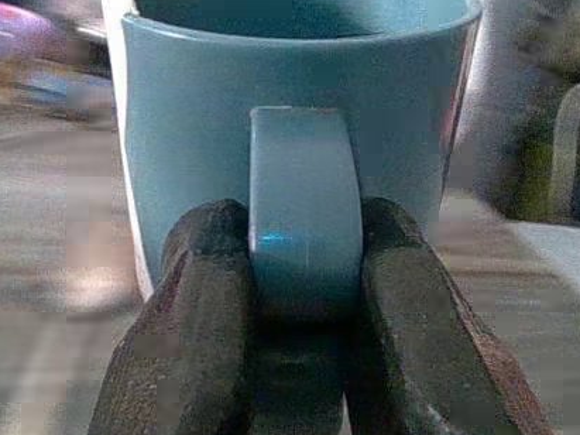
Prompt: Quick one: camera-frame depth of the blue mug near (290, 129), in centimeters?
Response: Estimated at 8.7 cm.

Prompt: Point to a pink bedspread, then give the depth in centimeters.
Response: This photo doesn't show any pink bedspread.

